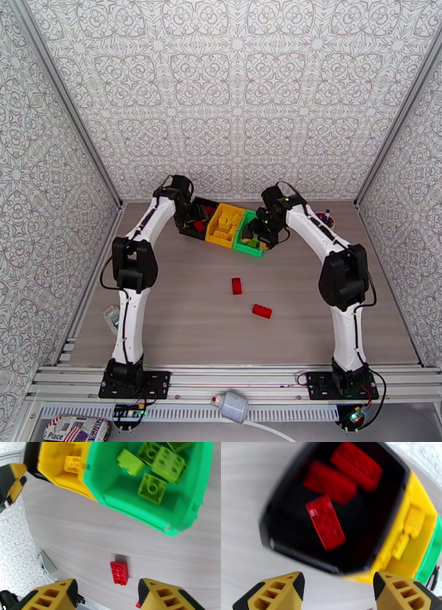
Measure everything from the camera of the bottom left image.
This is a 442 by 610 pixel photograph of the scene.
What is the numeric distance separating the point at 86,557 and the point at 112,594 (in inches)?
5.90

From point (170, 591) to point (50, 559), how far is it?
0.521 metres

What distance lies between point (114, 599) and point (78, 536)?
236 mm

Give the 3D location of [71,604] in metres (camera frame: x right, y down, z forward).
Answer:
(-0.029, 0.060, 0.072)

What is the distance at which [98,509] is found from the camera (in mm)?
225

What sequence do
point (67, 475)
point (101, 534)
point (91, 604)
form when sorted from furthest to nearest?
point (91, 604) > point (101, 534) > point (67, 475)

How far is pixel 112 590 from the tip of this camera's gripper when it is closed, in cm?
26.1

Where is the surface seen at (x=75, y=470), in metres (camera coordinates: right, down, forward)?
(-0.063, -0.105, 0.190)

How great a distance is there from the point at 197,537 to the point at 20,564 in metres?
0.825

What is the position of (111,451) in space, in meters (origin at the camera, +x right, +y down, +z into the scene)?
(0.002, -0.091, 0.117)

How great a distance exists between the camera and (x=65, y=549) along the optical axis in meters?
0.354

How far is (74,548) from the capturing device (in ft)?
1.059

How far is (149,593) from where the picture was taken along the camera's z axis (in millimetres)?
65

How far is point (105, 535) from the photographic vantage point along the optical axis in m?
0.241

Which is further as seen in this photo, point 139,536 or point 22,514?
point 22,514

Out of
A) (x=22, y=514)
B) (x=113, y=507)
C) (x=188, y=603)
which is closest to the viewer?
(x=188, y=603)

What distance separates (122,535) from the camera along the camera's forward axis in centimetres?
21.9

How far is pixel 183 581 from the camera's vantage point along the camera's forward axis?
179mm

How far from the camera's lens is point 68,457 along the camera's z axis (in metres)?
0.181

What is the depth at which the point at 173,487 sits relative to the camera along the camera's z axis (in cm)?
13.8

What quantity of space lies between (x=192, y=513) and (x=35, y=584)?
0.906 m

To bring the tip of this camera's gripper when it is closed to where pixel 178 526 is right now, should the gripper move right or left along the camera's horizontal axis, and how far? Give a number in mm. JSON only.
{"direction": "right", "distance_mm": 64}

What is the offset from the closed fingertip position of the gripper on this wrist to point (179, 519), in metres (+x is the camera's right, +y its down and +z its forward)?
(0.068, -0.057, 0.009)

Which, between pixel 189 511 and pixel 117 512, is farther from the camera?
pixel 117 512

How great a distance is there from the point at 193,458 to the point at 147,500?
8.9 centimetres

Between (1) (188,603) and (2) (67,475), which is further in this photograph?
(2) (67,475)

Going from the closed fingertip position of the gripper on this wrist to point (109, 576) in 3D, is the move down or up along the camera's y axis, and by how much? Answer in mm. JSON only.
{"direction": "down", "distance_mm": 79}
